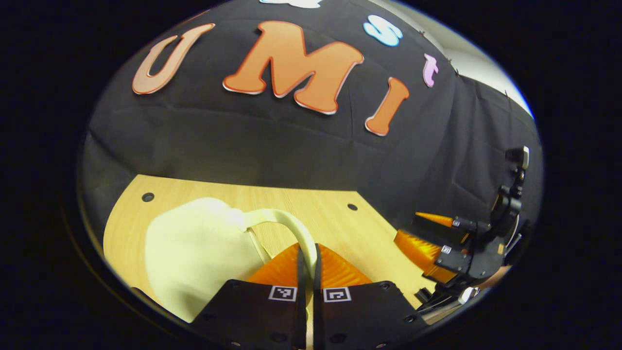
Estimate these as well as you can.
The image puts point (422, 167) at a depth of 76.4 cm.
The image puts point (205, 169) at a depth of 47.5 cm.
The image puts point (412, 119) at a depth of 59.9 cm.
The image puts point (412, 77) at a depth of 42.6 cm.
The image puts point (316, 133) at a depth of 52.6 cm.
